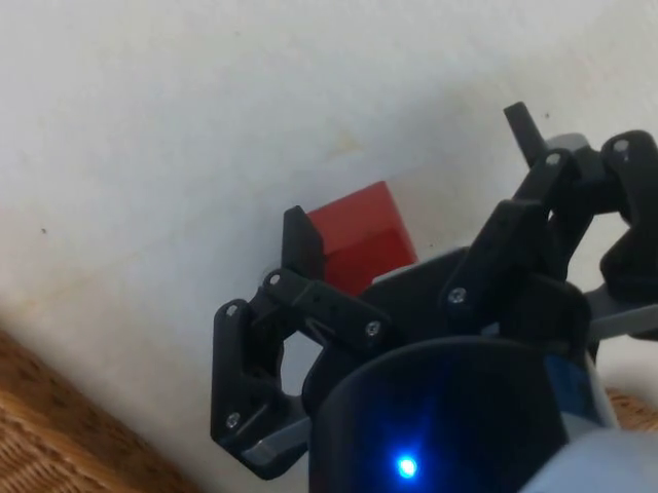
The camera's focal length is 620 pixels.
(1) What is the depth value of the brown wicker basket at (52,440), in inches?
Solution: Approximately 12.5in.
